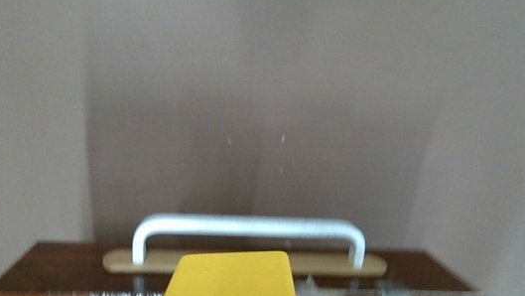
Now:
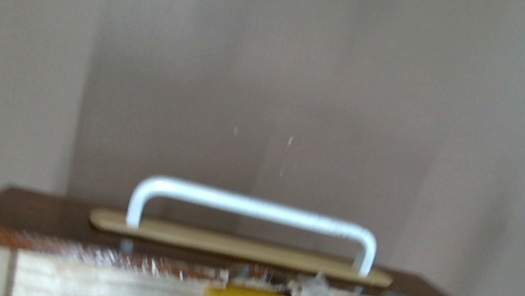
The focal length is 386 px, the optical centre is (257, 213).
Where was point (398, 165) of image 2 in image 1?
[397, 139]
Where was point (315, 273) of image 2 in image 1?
[306, 277]
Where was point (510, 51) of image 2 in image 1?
out of view
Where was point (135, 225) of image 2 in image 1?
[140, 264]
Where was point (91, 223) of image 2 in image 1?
[104, 269]
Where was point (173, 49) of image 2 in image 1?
[155, 80]
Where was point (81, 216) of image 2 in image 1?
[96, 262]
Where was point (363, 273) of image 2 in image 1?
[357, 266]
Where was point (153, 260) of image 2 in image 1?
[157, 295]
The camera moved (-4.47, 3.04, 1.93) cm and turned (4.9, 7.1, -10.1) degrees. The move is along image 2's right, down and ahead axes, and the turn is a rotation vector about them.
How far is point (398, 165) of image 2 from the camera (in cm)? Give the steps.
Match in image 1: (397, 139)
Lens distortion: small
Without the rotation = (397, 139) rotated by (-4.9, -7.1, 10.1) degrees = (351, 195)
Disparity in x = 351 - 398 = -47 px
Pixels from centre = 351 - 257 = 94 px
Depth = (focal length × move right - pixels from centre × move ahead) / disparity = (386 × (-4.47) - 94 × 1.93) / (-47) = (-1725.42 - 181.42) / (-47) = -1906.84 / (-47) = 40.6 cm
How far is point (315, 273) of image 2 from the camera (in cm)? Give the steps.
Match in image 1: (306, 277)
Lens distortion: small
Without the rotation = (306, 277) rotated by (-4.9, -7.1, 10.1) degrees = (244, 314)
Disparity in x = 244 - 315 = -71 px
Pixels from centre = 244 - 257 = -13 px
Depth = (focal length × move right - pixels from centre × move ahead) / disparity = (386 × (-4.47) - (-13) × 1.93) / (-71) = (-1725.42 - (-25.09)) / (-71) = -1700.33 / (-71) = 23.9 cm
